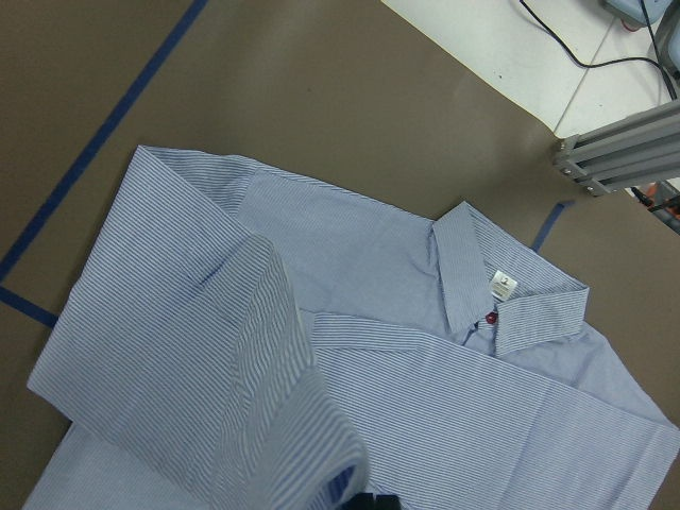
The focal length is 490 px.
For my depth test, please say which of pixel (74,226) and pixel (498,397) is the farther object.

Pixel (498,397)

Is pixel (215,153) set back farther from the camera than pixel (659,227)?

No

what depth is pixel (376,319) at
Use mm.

About 461 mm

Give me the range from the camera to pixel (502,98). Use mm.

About 504 mm

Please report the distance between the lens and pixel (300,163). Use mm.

About 451 mm

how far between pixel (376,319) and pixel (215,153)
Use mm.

About 208 mm

